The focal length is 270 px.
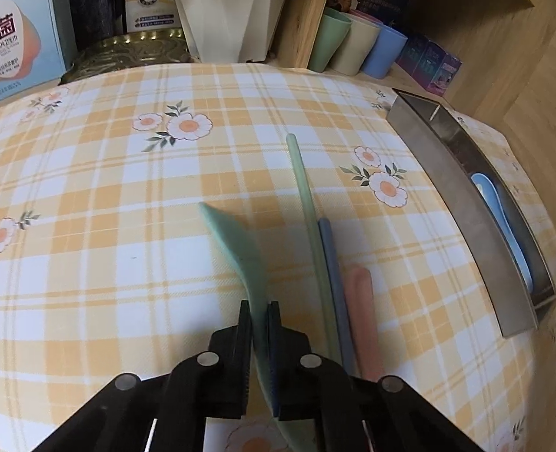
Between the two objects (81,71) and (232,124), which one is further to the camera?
(81,71)

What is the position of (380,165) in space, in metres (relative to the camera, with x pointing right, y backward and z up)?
(0.093, -0.228, 0.055)

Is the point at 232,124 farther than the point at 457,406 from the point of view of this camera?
Yes

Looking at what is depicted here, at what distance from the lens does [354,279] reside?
0.516 ft

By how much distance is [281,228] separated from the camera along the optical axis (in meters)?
0.17

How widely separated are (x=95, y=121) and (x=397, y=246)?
0.27 metres

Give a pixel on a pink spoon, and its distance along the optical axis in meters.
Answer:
[362, 311], 0.147 meters

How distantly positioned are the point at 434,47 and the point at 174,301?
0.66 metres

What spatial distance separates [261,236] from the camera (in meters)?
0.16

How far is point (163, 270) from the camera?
5.32 inches

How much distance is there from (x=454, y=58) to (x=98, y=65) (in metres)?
0.69

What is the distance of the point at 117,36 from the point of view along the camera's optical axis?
35.5cm

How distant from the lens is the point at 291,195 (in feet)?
0.60

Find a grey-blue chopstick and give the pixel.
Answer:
(332,272)

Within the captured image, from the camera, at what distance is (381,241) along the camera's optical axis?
0.588 ft

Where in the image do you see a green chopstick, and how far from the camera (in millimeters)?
(309,211), 178 millimeters

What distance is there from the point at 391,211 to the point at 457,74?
0.53m

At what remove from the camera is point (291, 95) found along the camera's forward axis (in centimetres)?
26.2

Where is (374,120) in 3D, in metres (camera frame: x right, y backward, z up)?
(0.111, -0.274, 0.120)

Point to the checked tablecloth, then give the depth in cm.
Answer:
(86, 211), 14.2 cm

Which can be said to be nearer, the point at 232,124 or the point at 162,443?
the point at 162,443

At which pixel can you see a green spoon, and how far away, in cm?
[236,242], 14.8 cm
